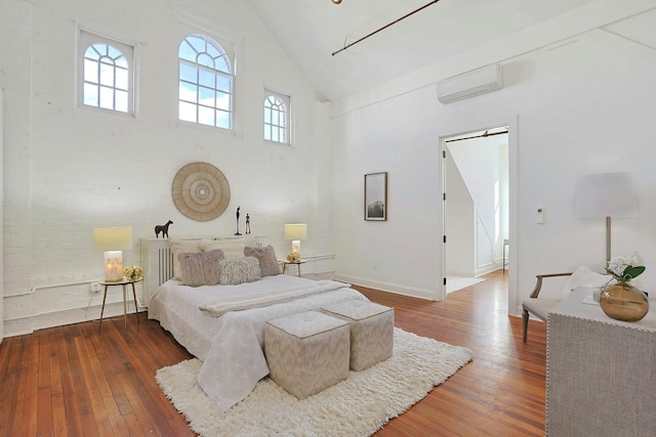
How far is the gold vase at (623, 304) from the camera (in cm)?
141.1
